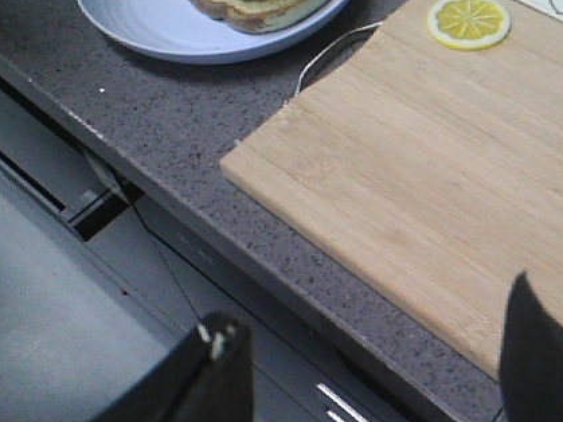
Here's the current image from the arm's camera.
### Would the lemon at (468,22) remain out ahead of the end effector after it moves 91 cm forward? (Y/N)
N

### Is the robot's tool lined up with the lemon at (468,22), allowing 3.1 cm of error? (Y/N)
N

